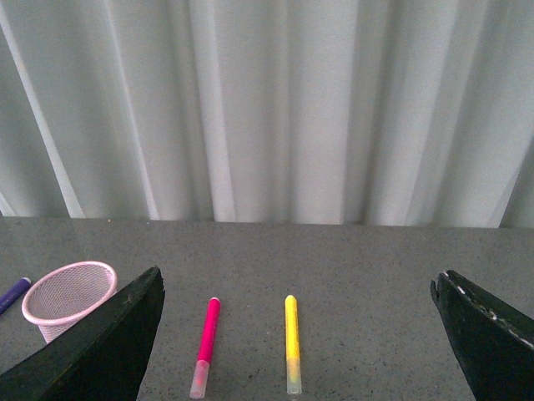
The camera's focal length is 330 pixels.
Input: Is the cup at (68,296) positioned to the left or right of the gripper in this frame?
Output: My answer: left.
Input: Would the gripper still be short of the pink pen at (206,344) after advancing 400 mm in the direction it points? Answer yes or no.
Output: no
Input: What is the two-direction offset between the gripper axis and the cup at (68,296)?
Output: In the tool frame, pointing the fingers straight at the cup at (68,296) calls for a shift of 238 mm to the left and 211 mm down.
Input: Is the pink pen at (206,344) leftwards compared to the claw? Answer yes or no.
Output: yes
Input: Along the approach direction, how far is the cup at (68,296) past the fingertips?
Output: 198 mm in the pointing direction.
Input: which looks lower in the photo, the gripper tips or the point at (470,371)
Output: In the photo, the point at (470,371) appears lower than the gripper tips.
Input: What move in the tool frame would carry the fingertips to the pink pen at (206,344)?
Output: It's 80 mm to the left, 270 mm down and 180 mm forward.
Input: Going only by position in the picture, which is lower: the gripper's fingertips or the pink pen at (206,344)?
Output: The pink pen at (206,344) is lower in the picture.
